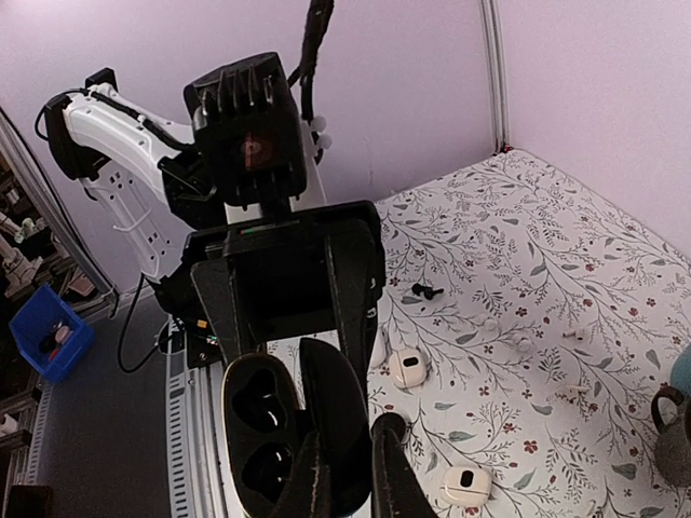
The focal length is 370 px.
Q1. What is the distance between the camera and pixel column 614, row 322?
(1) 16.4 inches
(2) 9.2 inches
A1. 1

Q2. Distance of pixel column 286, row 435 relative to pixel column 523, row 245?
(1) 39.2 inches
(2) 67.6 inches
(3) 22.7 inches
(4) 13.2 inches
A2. 3

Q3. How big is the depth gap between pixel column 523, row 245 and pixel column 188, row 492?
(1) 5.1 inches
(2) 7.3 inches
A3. 2

